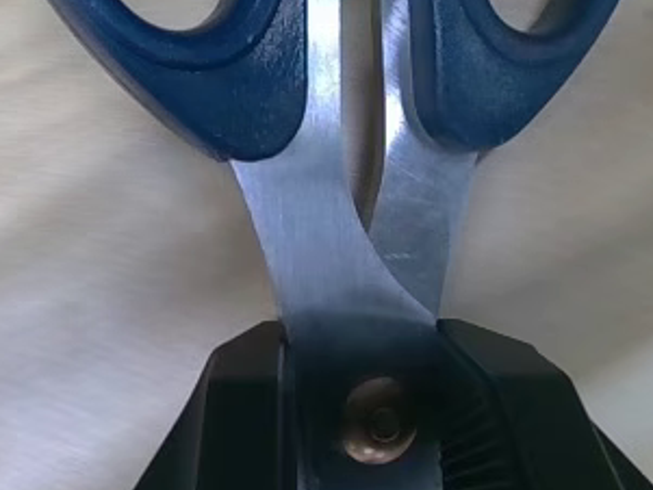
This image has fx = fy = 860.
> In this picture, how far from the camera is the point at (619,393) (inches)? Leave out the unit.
4.6
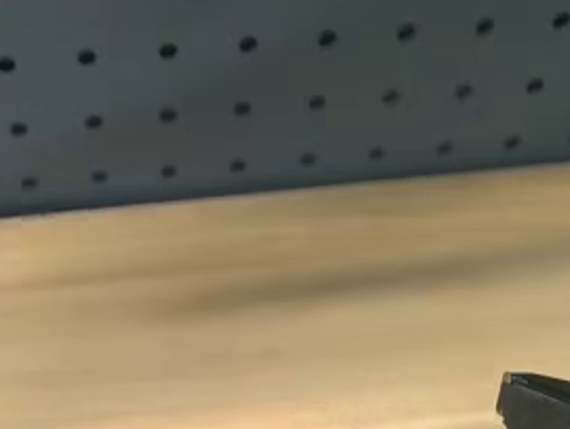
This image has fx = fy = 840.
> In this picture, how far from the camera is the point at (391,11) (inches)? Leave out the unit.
10.1
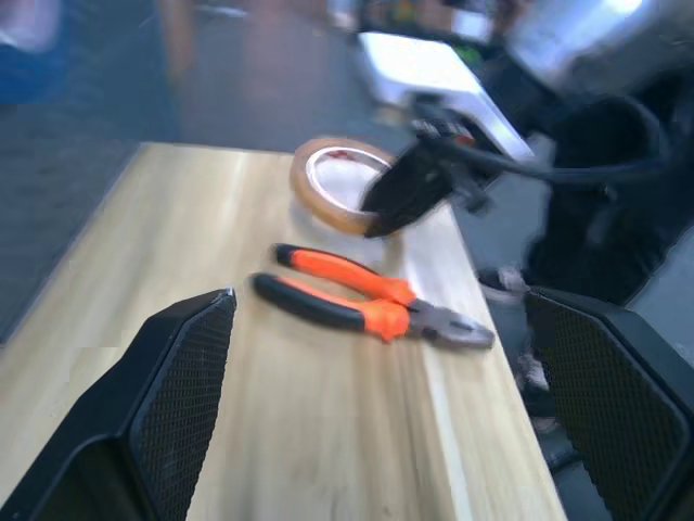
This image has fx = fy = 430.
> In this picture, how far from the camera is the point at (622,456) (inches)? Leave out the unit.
2.6
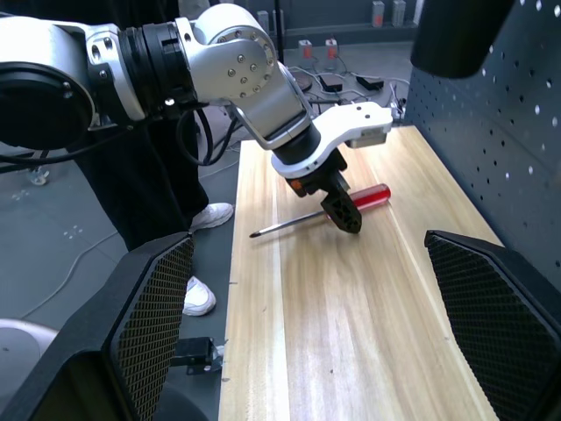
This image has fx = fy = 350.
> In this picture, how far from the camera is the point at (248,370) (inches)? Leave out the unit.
11.0
